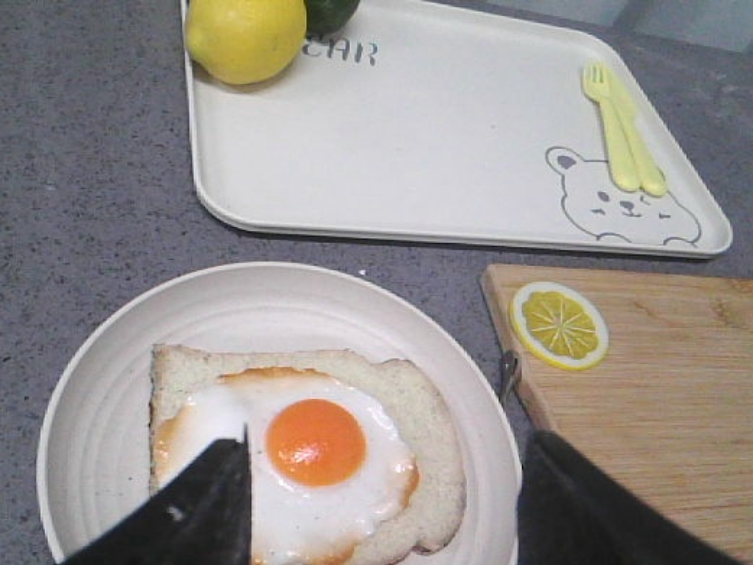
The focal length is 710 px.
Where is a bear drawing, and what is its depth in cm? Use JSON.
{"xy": [610, 213], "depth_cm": 49.4}
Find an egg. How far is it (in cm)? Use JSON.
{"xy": [334, 473], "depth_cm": 29.0}
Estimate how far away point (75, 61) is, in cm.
43.2
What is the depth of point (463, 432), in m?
0.337
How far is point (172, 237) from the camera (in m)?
0.371
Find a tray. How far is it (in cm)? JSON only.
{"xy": [431, 123], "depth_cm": 49.8}
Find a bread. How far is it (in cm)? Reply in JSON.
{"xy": [408, 396], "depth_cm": 33.1}
